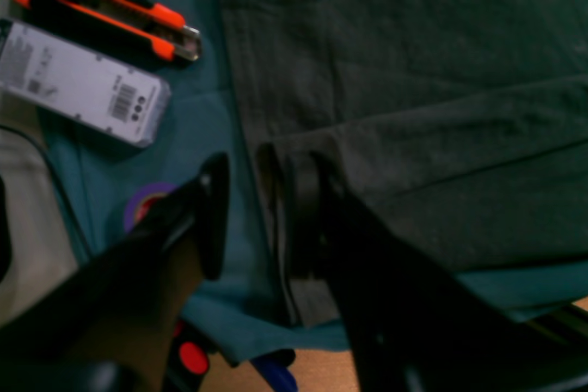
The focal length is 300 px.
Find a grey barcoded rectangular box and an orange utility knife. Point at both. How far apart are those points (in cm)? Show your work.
Grey barcoded rectangular box: pixel (77, 82), depth: about 19.7 cm
Orange utility knife: pixel (130, 25), depth: about 19.9 cm
Difference in the image plane: about 5.3 cm
Depth difference = 19.9 - 19.7 = 0.2 cm
Distance = sqrt(difference in the image plane^2 + depth difference^2) = sqrt(5.3^2 + 0.2^2) = 5.3 cm
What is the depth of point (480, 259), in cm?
19.4
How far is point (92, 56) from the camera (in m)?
0.20
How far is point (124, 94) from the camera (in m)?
0.19
